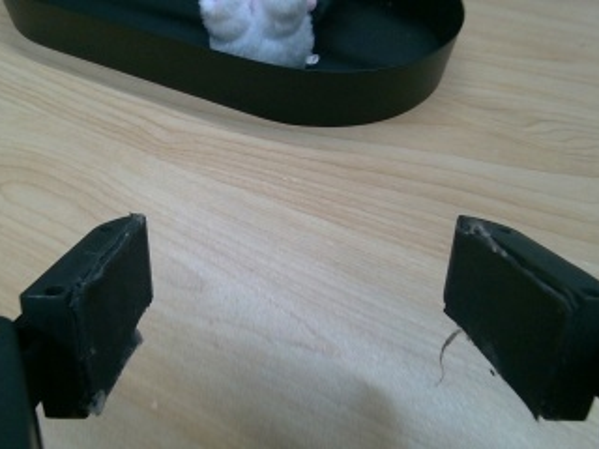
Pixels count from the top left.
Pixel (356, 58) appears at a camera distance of 23.8 centimeters.
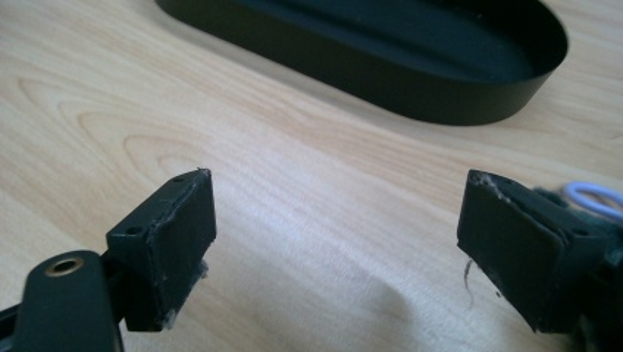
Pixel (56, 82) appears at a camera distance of 17.0 centimeters.
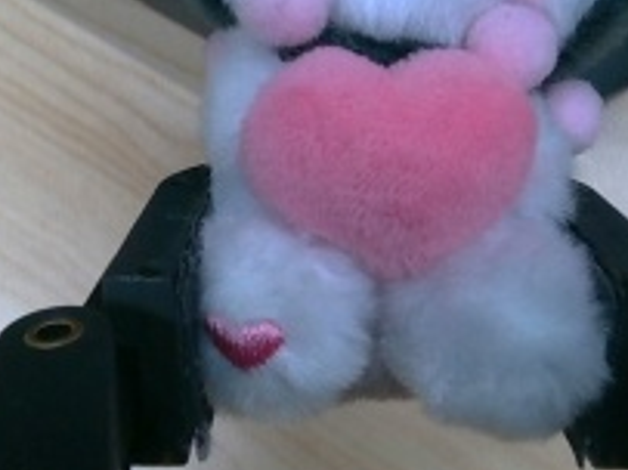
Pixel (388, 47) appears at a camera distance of 7.4 centimeters.
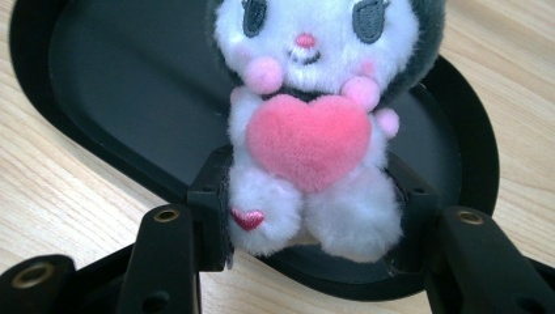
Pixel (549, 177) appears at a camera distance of 19.0 centimeters.
